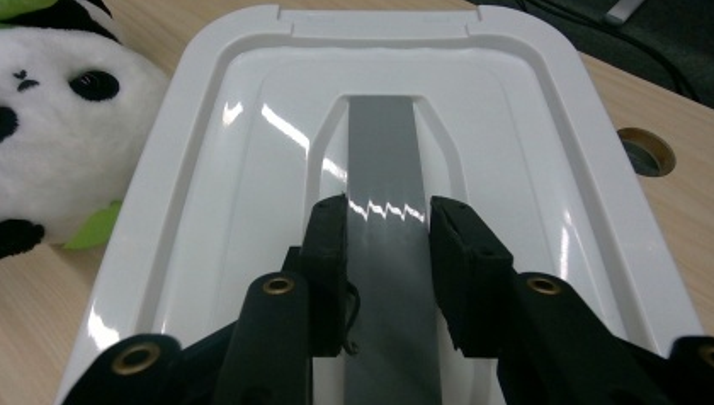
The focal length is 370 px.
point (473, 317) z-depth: 79 millimetres.
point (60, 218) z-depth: 199 millimetres.
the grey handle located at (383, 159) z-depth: 153 millimetres.
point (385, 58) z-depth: 210 millimetres.
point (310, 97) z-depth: 198 millimetres.
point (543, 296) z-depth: 68 millimetres.
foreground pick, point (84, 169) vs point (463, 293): Point (463, 293).
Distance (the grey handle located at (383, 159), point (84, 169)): 163 millimetres.
